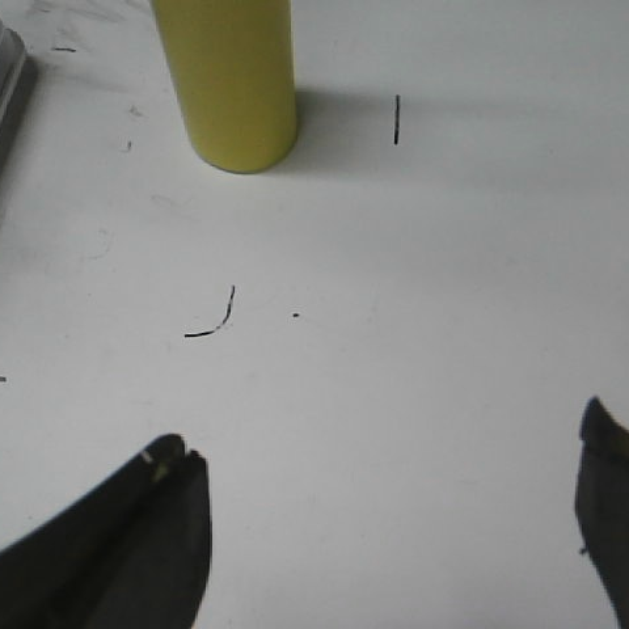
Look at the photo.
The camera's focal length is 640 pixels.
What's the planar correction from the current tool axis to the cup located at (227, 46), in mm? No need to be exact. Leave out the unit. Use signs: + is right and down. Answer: -71, -75
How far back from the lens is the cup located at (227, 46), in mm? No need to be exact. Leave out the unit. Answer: 289
